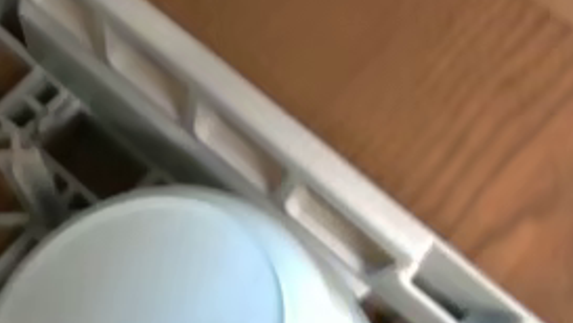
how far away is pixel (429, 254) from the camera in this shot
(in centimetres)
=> Roughly 19.8 centimetres
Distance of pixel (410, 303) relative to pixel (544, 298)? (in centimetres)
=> Roughly 11.2 centimetres
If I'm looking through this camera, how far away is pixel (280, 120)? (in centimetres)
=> Roughly 19.8 centimetres
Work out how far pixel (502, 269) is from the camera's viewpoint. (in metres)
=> Roughly 0.305 metres
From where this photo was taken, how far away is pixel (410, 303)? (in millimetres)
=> Roughly 215 millimetres
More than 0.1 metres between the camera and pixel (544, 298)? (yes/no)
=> Yes
